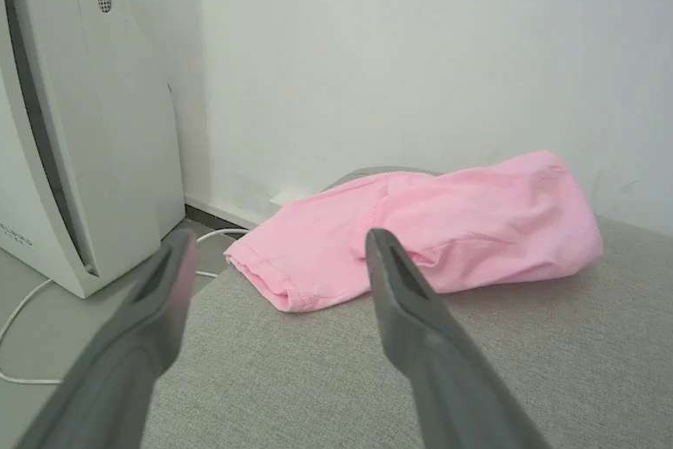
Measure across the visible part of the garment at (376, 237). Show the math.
Real size ≈ 30.7 cm
Edges: (227, 259), (589, 208)
Size in the image = √((589 - 227)² + (259 - 208)²) = 366 px
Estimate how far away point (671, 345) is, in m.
0.277
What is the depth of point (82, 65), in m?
0.658
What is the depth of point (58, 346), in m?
0.755
